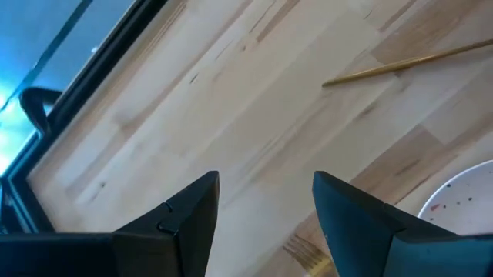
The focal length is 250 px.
Depth aside, aligning with the gold fork at column 316, row 261 needs a move of 0.061 m right and 0.156 m down.
The fingertips would come level with the speckled plate at column 457, row 208 after a forward move of 0.098 m.
From the lens, the gold fork at column 316, row 261 is about 0.264 m away.
Lining up the fingers on the speckled plate at column 457, row 208 means moving them 0.184 m right and 0.082 m down.
